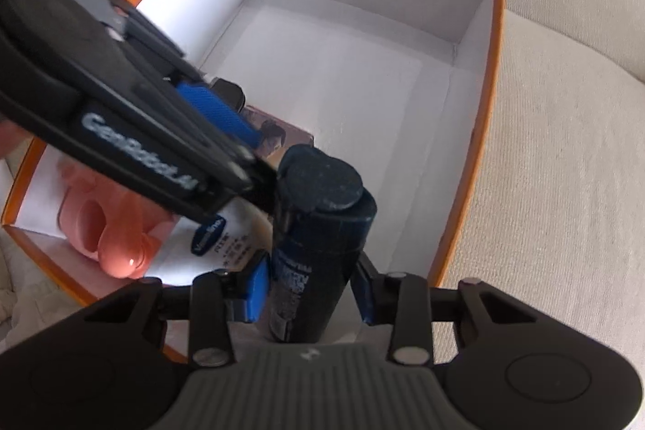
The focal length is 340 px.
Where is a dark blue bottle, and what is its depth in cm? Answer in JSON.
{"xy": [317, 234], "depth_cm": 9.7}
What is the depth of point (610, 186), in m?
0.23
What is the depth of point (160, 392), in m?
0.04
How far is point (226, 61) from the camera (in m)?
0.26
